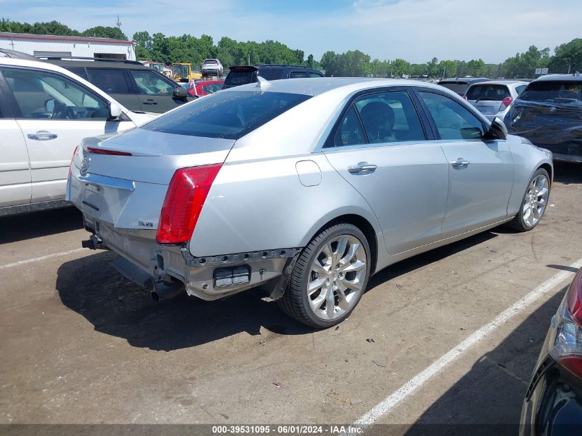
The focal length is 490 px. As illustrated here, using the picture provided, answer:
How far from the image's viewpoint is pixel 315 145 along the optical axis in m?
3.32

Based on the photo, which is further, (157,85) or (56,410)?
(157,85)

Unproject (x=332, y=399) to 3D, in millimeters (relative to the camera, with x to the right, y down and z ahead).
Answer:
(237, 1038, 2816)

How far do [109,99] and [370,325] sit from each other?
4081mm

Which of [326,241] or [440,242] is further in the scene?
[440,242]

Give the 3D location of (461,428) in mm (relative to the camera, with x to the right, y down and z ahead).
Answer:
(903, 1115, 2600)

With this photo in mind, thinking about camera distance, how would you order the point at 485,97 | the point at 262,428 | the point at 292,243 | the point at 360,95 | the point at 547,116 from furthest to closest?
the point at 485,97, the point at 547,116, the point at 360,95, the point at 292,243, the point at 262,428

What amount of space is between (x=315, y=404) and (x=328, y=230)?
3.66 ft

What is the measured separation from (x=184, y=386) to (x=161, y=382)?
5.8 inches

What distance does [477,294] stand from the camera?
4.13 m

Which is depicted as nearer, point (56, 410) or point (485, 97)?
point (56, 410)

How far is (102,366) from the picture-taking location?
3.09m

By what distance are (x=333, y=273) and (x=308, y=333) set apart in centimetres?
48

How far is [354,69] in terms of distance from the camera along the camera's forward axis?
1826 inches

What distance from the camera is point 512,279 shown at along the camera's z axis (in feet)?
14.5

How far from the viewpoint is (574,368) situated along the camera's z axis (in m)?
1.74

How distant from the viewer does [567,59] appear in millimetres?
50250

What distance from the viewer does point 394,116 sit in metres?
3.99

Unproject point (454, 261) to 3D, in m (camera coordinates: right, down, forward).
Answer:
(1.62, 0.43, 4.87)

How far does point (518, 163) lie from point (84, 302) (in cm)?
435

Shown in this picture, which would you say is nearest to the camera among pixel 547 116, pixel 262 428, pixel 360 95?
pixel 262 428

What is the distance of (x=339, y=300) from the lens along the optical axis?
142 inches

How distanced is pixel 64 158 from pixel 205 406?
12.1 ft
